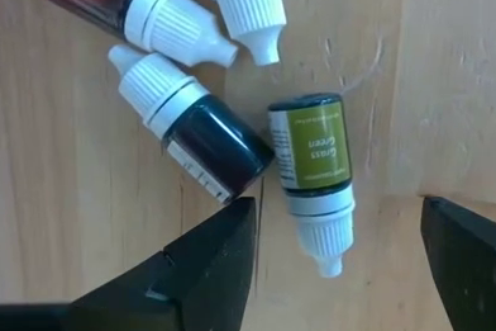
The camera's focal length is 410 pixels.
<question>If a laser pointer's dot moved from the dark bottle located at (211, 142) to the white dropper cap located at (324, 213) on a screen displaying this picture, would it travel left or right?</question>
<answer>right</answer>
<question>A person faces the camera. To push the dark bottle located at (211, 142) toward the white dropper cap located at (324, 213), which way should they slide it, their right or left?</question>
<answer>left</answer>
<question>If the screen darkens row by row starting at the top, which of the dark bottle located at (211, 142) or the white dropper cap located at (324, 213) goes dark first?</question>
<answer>the dark bottle</answer>
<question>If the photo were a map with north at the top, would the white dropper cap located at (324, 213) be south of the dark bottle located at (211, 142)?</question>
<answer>yes</answer>
